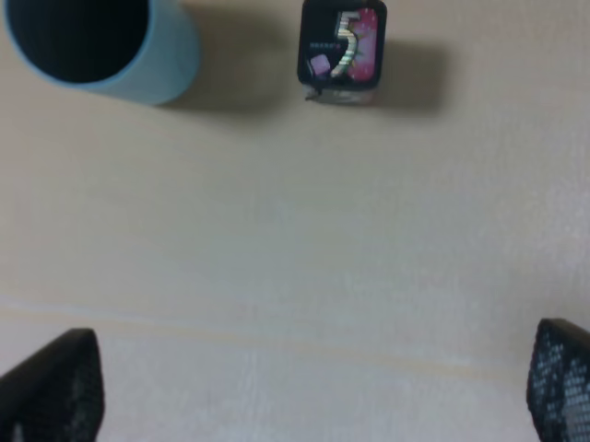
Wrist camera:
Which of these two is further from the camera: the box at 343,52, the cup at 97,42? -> the cup
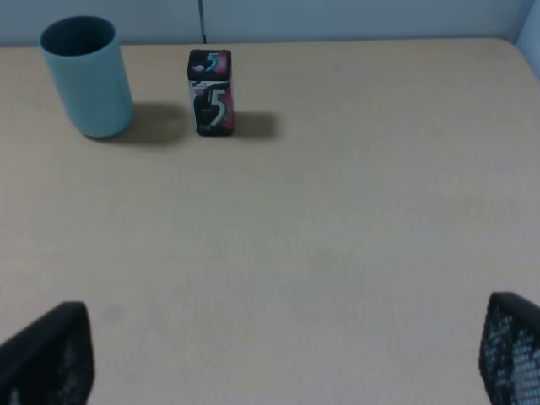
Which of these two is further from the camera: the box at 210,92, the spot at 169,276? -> the box at 210,92
